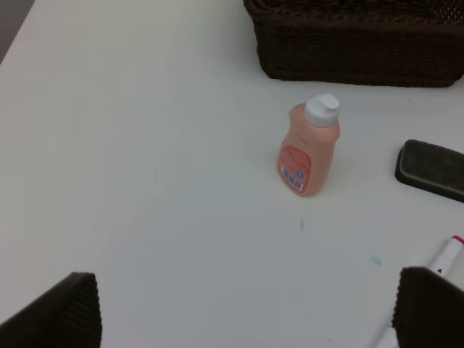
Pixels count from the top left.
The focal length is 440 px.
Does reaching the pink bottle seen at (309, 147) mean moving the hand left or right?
Right

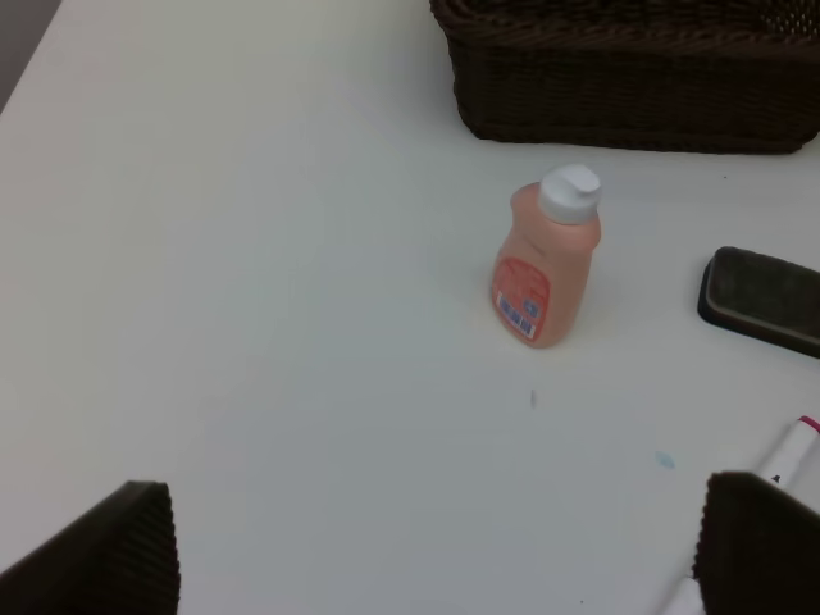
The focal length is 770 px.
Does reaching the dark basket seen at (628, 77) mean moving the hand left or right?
Right

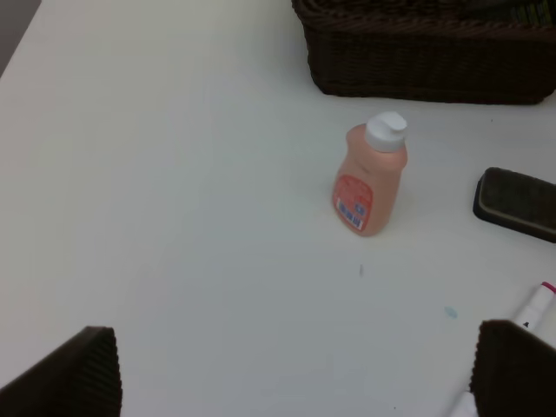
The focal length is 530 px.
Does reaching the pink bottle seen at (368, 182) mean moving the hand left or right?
Right

